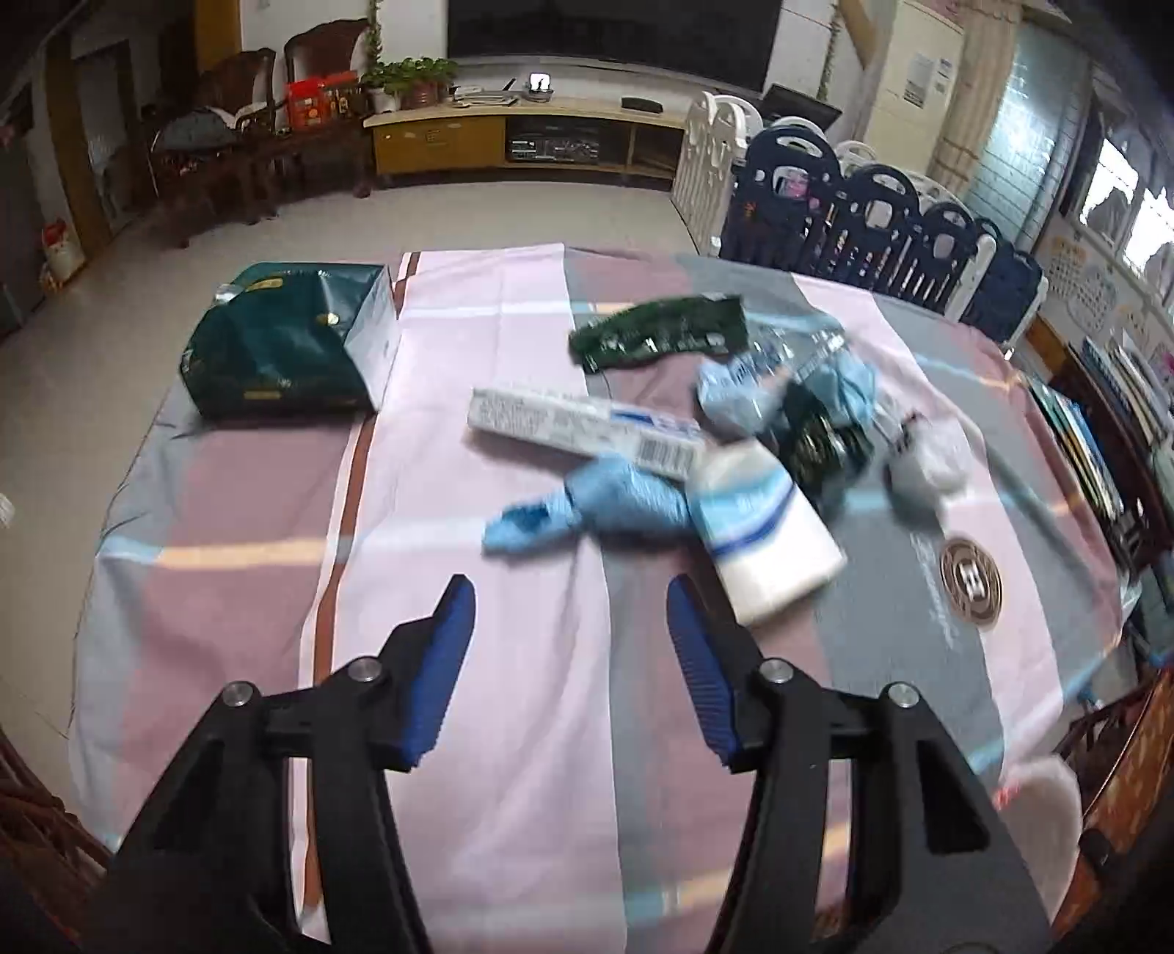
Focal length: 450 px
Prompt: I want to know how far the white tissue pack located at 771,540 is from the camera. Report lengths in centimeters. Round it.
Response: 21 cm

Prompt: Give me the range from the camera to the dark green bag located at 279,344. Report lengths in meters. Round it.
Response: 0.24 m

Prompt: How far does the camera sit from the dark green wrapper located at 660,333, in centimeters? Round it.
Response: 32 cm

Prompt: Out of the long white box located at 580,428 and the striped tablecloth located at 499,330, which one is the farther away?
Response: The striped tablecloth

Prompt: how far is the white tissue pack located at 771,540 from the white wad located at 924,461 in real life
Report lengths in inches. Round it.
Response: 6 in

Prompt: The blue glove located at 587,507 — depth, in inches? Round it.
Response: 9 in

